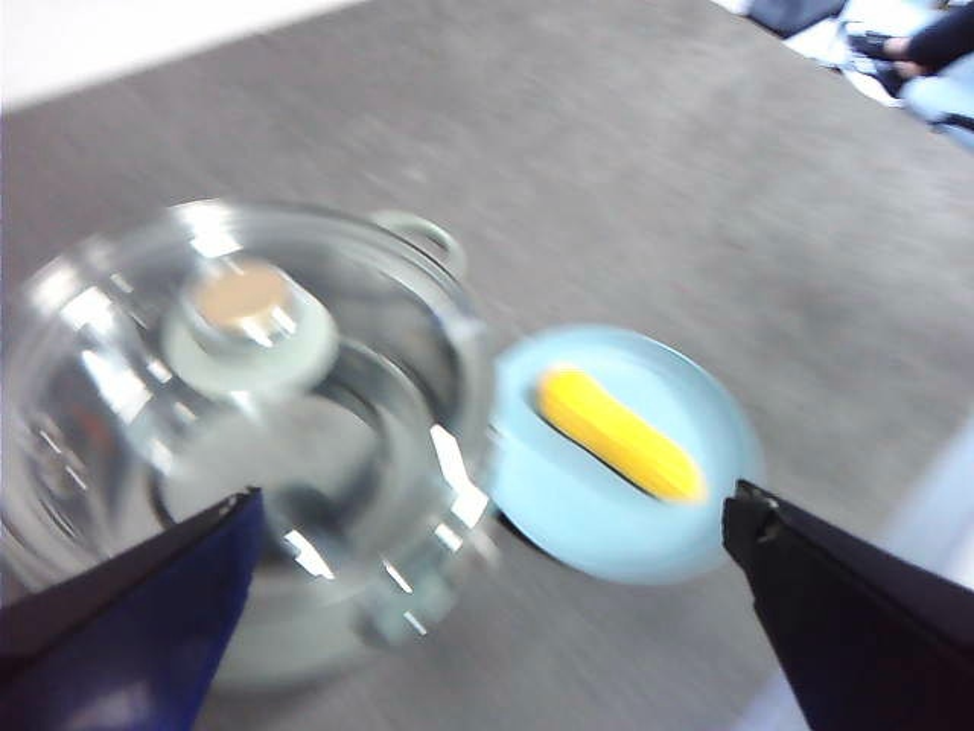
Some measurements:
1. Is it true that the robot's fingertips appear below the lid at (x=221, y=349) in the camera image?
Yes.
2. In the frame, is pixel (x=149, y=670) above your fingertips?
No.
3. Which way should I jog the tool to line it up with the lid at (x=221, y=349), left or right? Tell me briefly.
Confirmed: left.
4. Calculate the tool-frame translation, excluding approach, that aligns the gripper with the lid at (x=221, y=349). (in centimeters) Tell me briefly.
Move the gripper 12.0 cm left and 2.7 cm down.
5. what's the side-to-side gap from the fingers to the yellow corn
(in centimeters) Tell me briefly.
Should be 5.4 cm right.
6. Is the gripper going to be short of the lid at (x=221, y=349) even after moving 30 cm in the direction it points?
no
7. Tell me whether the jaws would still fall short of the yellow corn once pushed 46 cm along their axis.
no
